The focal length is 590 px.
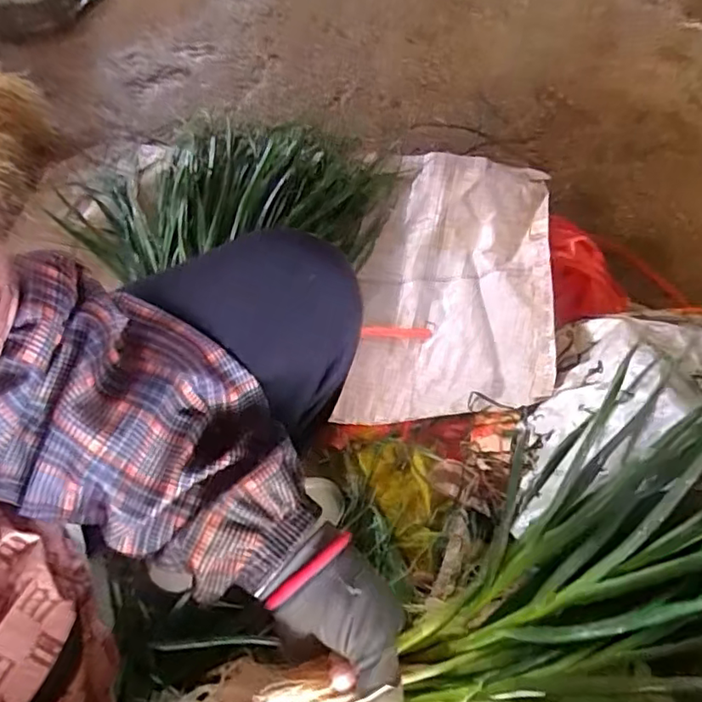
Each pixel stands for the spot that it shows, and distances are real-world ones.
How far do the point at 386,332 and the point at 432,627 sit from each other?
53.8 cm

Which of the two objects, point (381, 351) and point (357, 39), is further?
point (357, 39)

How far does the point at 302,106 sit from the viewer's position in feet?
3.776

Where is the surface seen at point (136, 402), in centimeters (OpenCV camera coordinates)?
(-12.1, 2.9, 33.5)

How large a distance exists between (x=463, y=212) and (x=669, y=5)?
2.566 ft

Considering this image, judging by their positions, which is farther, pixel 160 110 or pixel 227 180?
pixel 160 110

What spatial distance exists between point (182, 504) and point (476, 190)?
0.769 metres

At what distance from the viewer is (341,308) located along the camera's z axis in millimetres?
397

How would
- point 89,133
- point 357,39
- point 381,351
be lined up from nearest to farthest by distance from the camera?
point 381,351
point 89,133
point 357,39

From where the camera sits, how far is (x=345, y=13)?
4.232 ft

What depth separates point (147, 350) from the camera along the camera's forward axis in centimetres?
36.7

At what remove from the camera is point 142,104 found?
1.199 metres

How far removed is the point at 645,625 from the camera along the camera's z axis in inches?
14.38

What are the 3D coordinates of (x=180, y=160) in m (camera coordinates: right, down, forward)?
(-0.297, -0.333, 1.038)

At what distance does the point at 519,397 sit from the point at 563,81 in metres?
0.799

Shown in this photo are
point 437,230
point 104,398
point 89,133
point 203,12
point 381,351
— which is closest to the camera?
point 104,398

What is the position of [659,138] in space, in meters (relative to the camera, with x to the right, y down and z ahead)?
(0.564, -0.387, 1.086)

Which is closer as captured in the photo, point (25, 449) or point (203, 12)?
point (25, 449)

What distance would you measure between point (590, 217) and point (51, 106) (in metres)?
1.009

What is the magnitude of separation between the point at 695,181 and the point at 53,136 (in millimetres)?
1133

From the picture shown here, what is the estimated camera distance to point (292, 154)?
100.5cm

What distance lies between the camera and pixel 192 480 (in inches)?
13.32

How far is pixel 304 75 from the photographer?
1237mm
